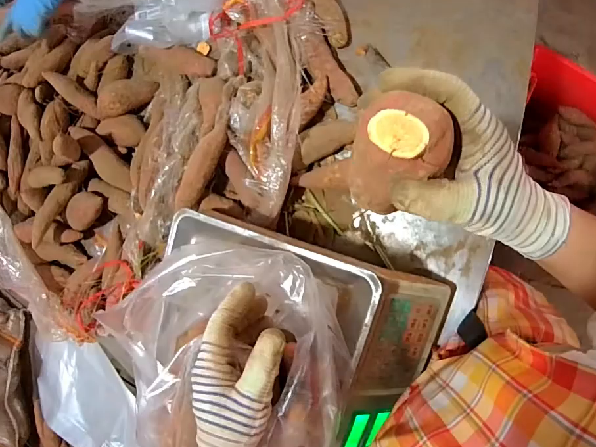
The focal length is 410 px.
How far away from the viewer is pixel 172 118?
55.3 centimetres

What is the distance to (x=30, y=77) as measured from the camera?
1.907 feet

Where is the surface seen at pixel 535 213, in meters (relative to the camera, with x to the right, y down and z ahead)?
(0.157, -0.007, 0.236)

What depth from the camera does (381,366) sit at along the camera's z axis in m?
0.42

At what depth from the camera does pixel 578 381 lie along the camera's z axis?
0.546 feet

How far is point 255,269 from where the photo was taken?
340mm

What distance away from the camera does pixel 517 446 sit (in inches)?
6.83

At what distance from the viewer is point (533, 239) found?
0.24 m

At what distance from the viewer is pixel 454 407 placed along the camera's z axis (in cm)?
25.2

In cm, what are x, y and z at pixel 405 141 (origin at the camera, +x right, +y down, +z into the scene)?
(5.4, -4.2, 19.8)

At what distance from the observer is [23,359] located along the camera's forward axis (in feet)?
2.40

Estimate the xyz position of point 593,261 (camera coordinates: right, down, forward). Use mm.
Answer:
(216, 29, 239)
